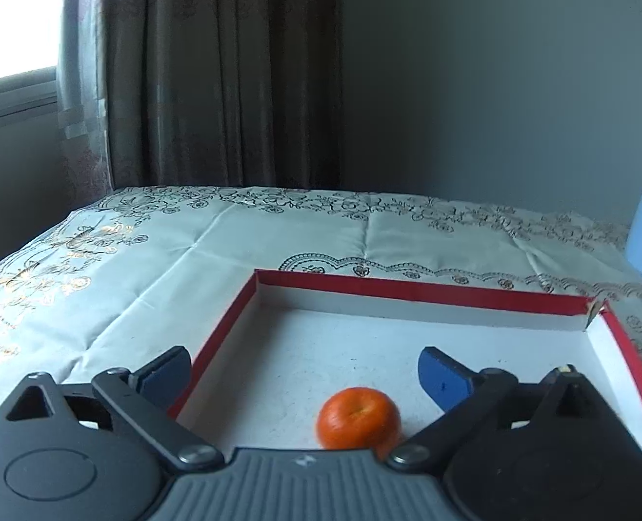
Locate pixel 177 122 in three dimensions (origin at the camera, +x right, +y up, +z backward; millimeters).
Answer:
(-309, 301, -705)

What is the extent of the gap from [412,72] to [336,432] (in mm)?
1144

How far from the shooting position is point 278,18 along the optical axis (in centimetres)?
93.1

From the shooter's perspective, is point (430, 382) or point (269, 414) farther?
point (269, 414)

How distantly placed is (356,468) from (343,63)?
51.46 inches

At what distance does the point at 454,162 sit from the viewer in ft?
3.560

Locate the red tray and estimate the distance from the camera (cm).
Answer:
[413,289], 28.9 cm

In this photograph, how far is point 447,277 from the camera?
36.5cm

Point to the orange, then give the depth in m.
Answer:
(359,418), 0.172 m

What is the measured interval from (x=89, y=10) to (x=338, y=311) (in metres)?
0.747

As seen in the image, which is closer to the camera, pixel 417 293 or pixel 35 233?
pixel 417 293

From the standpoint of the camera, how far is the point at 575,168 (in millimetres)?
869

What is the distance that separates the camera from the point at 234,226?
0.460 metres

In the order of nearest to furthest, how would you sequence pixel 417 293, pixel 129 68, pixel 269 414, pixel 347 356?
pixel 269 414, pixel 347 356, pixel 417 293, pixel 129 68

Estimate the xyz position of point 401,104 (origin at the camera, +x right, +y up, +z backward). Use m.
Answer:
(0.268, 0.514, -1.100)

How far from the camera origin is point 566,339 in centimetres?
26.3

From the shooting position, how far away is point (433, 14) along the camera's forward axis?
2.986ft

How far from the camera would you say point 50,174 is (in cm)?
64.8

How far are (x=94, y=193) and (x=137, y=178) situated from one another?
0.330 ft
